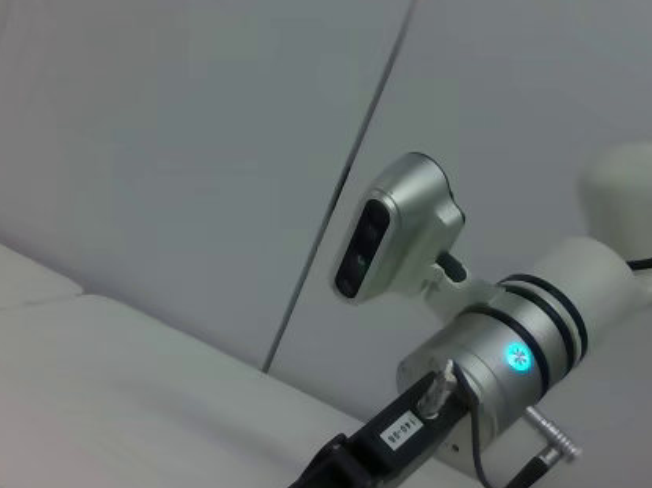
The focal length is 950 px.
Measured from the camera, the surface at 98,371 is 28 in away.
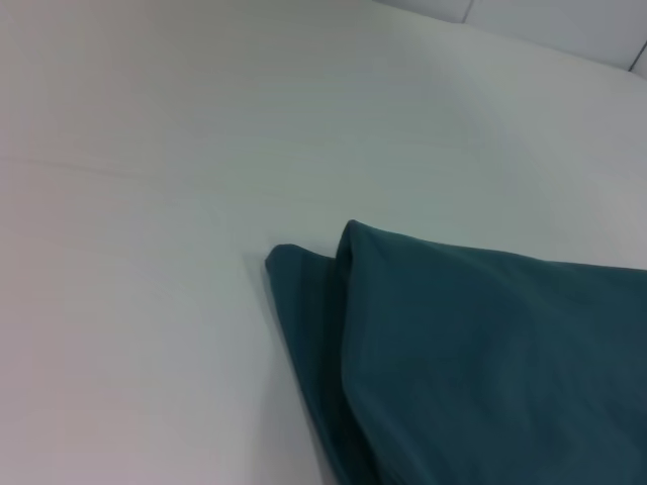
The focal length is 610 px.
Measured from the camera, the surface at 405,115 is 23 in away.
